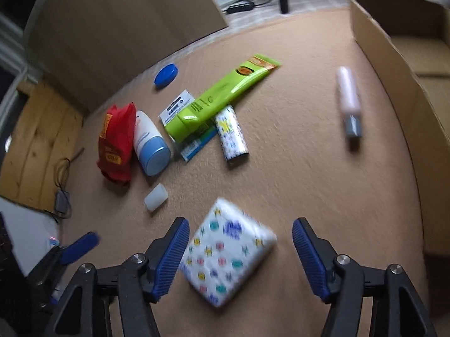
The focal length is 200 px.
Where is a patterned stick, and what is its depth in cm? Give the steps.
Position in the image: (231, 133)
Opposite edges: (220, 137), (241, 130)
Apparent span = √((241 − 220)² + (137 − 130)²) = 22 px
Real span ≈ 2.2 cm
Depth = focal length × real span ÷ apparent span = 200 × 2.2 ÷ 22 = 20.0 cm
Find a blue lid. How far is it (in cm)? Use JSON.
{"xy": [165, 75], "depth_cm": 30.0}
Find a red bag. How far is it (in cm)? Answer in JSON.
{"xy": [116, 140], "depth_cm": 21.9}
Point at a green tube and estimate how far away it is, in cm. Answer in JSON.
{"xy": [220, 97], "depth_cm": 20.7}
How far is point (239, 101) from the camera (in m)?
0.216
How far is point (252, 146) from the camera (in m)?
0.189
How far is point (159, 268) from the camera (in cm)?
7.0
